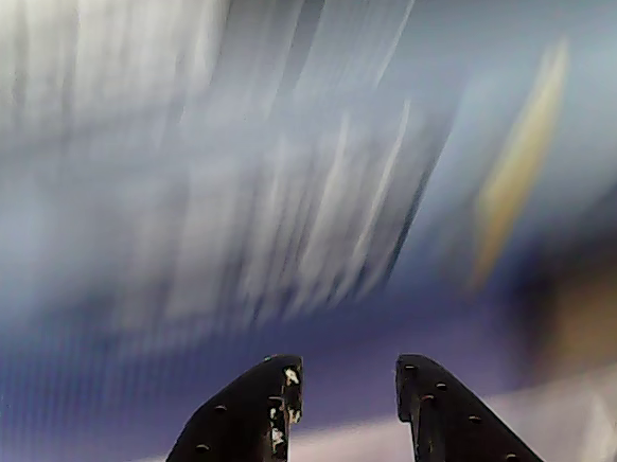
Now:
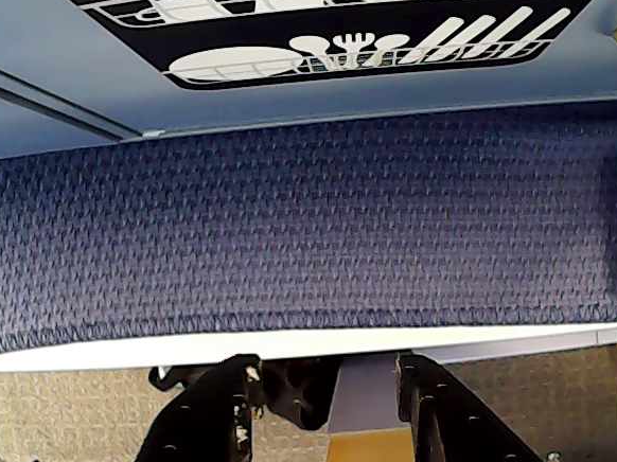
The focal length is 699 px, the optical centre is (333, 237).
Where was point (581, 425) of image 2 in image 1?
out of view
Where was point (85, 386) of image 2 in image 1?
out of view
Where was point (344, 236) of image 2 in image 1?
out of view
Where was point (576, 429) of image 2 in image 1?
out of view
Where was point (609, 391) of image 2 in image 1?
out of view
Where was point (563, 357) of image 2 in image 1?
out of view
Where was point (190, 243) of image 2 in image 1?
out of view
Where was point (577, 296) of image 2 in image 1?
out of view
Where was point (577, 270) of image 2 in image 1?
out of view
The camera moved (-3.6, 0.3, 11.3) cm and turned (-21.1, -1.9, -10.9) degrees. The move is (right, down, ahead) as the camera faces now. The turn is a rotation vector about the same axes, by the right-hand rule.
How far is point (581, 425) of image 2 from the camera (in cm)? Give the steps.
Match in image 1: out of view, so can't triangulate
Depth by eye ≈ 60.6 cm
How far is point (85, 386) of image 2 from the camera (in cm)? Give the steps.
Match in image 1: out of view, so can't triangulate
Depth by eye ≈ 60.6 cm
